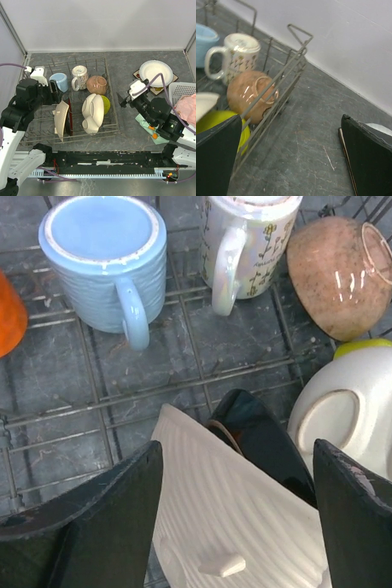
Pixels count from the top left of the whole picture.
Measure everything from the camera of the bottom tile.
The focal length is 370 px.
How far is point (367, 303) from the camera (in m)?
0.345
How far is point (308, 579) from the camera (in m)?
0.187
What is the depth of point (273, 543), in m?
0.194
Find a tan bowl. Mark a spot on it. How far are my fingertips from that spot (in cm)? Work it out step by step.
Where the fingertips would meet: at (236, 448), depth: about 14.9 cm
Tan bowl: at (339, 278), depth: about 33.2 cm
Ahead = object depth - fingertip depth = 33.2 - 14.9 = 18.3 cm
Right of the fingertips: about 9.0 cm
Down from the fingertips: about -13.0 cm
Distance = sqrt(ahead^2 + right^2 + down^2) = sqrt(18.3^2 + 9.0^2 + (-13.0)^2) = 24.2 cm
